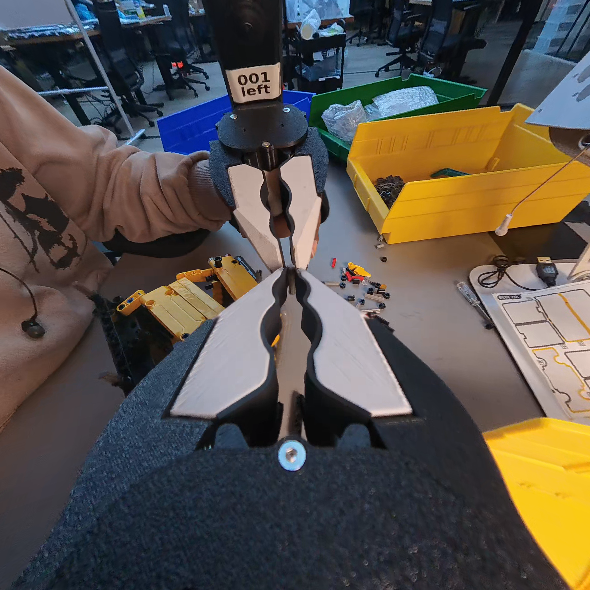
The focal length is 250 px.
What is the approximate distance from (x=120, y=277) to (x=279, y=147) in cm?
32.0

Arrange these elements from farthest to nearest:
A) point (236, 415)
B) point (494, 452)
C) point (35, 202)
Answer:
point (35, 202) → point (494, 452) → point (236, 415)

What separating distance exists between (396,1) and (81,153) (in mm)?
4843

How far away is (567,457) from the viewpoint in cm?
14.3

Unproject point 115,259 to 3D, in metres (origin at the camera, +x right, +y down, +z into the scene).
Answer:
(-0.318, -0.064, 0.439)

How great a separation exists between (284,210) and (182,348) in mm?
163

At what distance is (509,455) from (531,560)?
0.540 ft

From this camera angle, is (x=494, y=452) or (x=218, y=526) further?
(x=494, y=452)

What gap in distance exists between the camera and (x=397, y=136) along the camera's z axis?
1.428 feet

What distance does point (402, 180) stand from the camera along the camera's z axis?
45.5 cm

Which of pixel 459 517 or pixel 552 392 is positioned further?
pixel 552 392

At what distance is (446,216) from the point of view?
338 mm

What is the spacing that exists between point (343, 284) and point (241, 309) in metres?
0.244

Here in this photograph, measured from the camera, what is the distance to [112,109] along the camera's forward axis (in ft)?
10.322

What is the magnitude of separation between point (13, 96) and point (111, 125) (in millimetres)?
3795

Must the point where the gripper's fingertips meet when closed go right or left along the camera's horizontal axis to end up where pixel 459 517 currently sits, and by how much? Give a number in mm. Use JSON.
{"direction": "right", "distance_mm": 29}

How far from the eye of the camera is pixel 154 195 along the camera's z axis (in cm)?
33.6

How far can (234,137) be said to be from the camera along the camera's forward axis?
19.2cm

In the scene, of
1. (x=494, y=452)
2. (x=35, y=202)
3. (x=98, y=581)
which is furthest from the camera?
(x=35, y=202)

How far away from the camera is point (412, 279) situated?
1.080ft

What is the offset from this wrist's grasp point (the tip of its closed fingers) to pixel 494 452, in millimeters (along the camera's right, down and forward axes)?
(130, 118, 9)

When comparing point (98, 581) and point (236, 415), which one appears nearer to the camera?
point (98, 581)

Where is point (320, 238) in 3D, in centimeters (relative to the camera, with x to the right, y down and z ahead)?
(4.1, -9.1, 39.6)

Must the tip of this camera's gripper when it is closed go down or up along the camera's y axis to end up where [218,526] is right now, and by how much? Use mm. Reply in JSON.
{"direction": "down", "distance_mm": 54}

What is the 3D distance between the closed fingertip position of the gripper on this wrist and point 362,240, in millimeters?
266

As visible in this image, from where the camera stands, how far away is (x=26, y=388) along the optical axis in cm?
25.9

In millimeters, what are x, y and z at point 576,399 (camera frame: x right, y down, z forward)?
(248, 92, 218)
